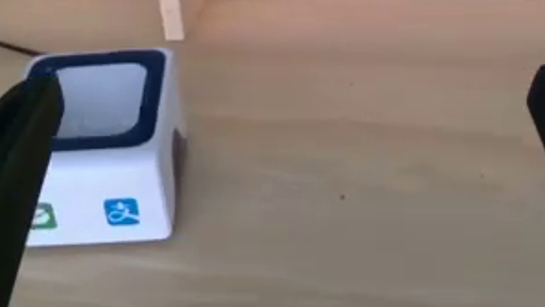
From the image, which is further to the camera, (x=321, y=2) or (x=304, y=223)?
(x=321, y=2)

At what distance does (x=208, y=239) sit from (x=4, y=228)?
0.240 meters

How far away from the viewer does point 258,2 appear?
605 millimetres

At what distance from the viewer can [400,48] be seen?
20.41 inches

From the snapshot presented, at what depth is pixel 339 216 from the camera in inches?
13.38

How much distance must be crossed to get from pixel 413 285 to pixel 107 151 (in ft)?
0.528

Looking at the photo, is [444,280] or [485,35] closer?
[444,280]

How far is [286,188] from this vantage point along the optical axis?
1.183 feet

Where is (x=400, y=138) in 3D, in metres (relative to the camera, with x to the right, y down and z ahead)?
(0.084, -0.010, 0.400)

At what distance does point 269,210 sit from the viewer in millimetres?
346

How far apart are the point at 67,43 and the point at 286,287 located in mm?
358

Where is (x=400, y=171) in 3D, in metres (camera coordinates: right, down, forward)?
(0.078, 0.011, 0.371)

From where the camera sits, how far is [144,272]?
313 mm

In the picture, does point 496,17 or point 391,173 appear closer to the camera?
point 391,173

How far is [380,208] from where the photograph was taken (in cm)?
34.5

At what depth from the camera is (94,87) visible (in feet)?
1.095

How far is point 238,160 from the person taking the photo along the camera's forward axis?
386mm

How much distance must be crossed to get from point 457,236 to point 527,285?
0.136ft

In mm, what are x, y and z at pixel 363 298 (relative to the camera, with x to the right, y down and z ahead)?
(44, 69, 296)

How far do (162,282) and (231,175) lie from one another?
0.088 metres

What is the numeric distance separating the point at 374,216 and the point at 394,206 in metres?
0.014
